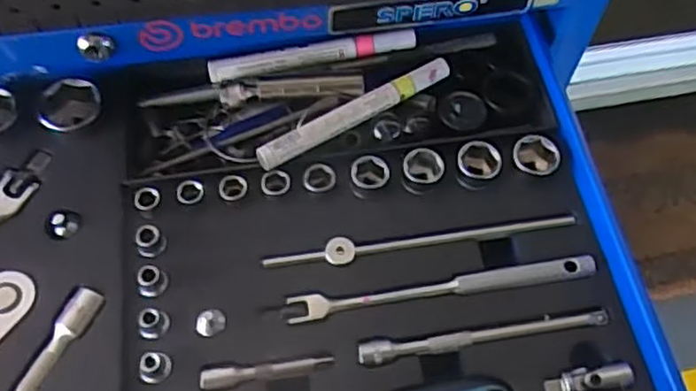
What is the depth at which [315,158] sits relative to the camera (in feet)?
1.44

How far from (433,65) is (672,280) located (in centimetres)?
105.9

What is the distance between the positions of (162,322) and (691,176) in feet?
4.35

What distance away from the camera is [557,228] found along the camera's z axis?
435 millimetres

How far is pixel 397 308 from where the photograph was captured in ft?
1.32

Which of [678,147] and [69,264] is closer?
[69,264]

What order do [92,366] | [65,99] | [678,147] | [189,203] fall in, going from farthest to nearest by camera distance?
[678,147], [65,99], [189,203], [92,366]

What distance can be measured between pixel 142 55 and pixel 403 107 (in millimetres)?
170

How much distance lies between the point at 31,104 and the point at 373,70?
0.744 ft

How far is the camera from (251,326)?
0.40 metres

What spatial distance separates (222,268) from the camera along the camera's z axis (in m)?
0.41

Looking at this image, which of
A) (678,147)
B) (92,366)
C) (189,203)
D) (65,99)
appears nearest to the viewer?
(92,366)

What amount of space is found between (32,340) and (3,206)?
0.294 ft

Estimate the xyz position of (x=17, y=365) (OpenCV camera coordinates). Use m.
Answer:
(-0.182, 0.094, 0.380)

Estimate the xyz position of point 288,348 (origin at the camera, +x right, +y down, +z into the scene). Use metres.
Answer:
(-0.034, 0.087, 0.392)

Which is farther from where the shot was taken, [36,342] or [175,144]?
[175,144]

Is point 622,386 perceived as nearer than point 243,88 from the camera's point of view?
Yes

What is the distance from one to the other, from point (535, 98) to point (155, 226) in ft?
0.86

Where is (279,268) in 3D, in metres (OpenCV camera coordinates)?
(-0.041, 0.044, 0.414)

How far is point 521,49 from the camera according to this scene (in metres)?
0.48

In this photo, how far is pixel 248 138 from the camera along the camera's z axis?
1.477ft

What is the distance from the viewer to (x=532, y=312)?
0.41 meters

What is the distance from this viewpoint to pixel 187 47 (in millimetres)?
429
